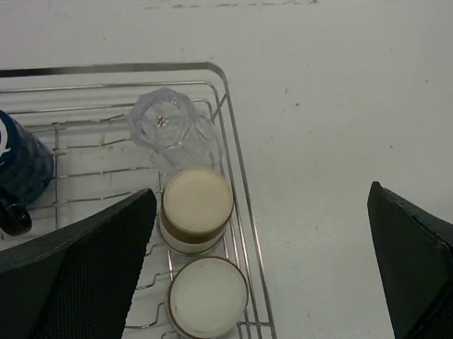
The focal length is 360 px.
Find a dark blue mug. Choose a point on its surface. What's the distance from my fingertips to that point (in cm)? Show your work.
Where the fingertips would meet: at (261, 214), depth ≈ 14.8 cm
Dark blue mug: at (7, 156), depth ≈ 31.1 cm
Ahead = object depth - fingertip depth = 31.1 - 14.8 = 16.3 cm
Right of the fingertips ≈ -23.1 cm
Down from the fingertips ≈ -2.3 cm
Straight-line distance = sqrt(ahead^2 + right^2 + down^2) = sqrt(16.3^2 + (-23.1)^2 + (-2.3)^2) = 28.4 cm
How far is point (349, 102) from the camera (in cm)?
56.2
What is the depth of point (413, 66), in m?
0.63
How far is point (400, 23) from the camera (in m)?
0.66
